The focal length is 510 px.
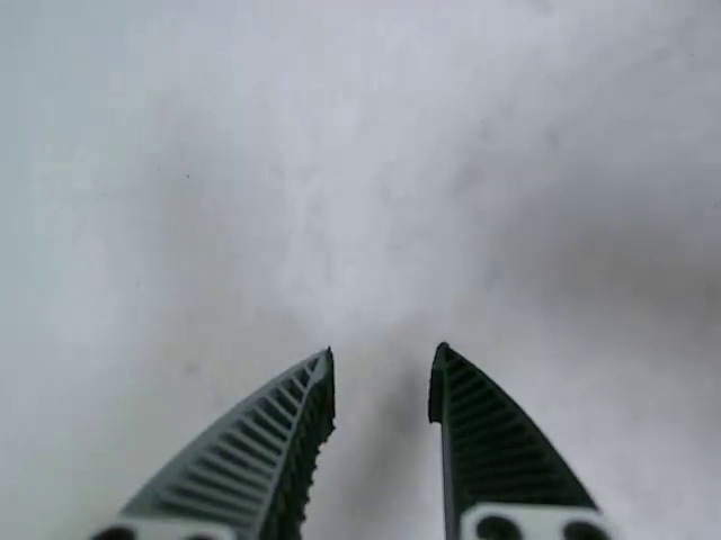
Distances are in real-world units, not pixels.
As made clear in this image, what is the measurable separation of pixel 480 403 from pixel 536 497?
24mm

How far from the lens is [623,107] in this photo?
140 mm

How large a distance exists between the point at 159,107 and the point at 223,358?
3.84 inches

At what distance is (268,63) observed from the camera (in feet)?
0.58

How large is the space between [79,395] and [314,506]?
0.295 ft

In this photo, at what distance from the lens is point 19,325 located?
185 millimetres

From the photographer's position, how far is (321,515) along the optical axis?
0.14 meters

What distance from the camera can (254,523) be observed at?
0.08m

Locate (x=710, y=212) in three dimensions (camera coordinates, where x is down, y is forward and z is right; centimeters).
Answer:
(-1.5, 12.8, 8.8)

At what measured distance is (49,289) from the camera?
185mm

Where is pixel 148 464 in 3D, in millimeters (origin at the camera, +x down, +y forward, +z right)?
(61, 160, -66)

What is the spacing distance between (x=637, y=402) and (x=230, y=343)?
114 mm

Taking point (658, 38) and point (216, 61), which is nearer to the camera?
point (658, 38)

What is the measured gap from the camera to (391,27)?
16.7 centimetres

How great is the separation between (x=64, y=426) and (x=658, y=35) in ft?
0.71

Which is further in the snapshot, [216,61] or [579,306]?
[216,61]

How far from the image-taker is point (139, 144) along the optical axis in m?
0.19

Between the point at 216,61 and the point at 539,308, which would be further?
the point at 216,61

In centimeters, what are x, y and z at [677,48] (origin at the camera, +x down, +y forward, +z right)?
(-6.0, 13.9, 8.7)

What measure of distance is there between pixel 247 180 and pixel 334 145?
3.2 centimetres

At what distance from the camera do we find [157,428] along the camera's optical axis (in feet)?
0.53
